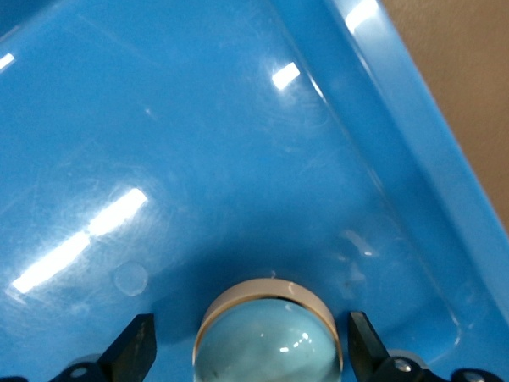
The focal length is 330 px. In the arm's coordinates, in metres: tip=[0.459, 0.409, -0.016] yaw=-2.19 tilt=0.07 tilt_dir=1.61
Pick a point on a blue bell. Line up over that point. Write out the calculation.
Blue bell: pixel (269, 351)
Where the gripper would land: (251, 318)
Gap right in the image ≈ 0.011 m
Gap up in the image ≈ 0.010 m, ignoring height (the point only appears below the landing spot because of the viewpoint)
Image right, in the arm's axes = (cos(yaw), sin(yaw)) = (cos(-2.19), sin(-2.19)) = (-0.580, -0.814)
Image up, in the arm's axes = (-sin(yaw), cos(yaw)) = (0.814, -0.580)
Move = gap right · image right + gap up · image up = 0.011 · (-0.580, -0.814) + 0.010 · (0.814, -0.580) = (0.002, -0.015) m
New position = tip + move = (0.459, 0.409) + (0.002, -0.015) = (0.461, 0.394) m
Length of the move = √(0.002² + (-0.015)²) = 0.015 m
Lined up before the move (within 0.02 m)? 0.015 < 0.02, so yes
